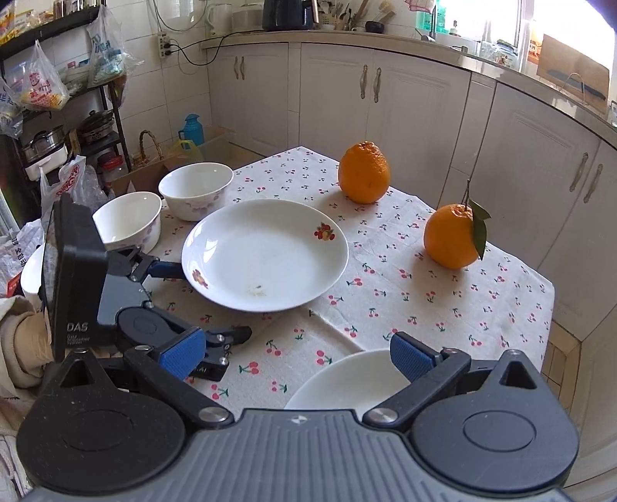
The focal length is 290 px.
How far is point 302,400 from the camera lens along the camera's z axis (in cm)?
19.6

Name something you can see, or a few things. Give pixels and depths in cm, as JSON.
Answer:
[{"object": "table", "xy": [455, 309], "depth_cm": 29.6}]

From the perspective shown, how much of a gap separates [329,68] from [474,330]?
1.146 metres

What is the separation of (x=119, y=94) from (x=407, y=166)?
136.2 centimetres

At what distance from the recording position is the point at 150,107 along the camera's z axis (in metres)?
1.426

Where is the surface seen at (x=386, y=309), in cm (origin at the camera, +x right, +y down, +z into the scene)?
(9.3, 4.8, 29.6)

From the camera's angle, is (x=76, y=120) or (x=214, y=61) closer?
(x=76, y=120)

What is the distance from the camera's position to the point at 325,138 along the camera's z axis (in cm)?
123.3

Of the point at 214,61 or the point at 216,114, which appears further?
the point at 216,114

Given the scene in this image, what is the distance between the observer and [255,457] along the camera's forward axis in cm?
4.4

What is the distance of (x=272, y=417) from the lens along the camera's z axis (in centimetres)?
5.5

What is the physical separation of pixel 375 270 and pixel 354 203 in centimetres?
14.3

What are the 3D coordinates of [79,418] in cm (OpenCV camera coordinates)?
(-5.0, 3.5, 4.4)

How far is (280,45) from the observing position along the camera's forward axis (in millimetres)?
1070

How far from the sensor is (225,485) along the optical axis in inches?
1.44

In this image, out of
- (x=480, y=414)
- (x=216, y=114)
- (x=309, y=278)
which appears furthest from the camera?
(x=216, y=114)

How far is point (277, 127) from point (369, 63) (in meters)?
0.668

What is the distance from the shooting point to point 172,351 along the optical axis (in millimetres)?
101
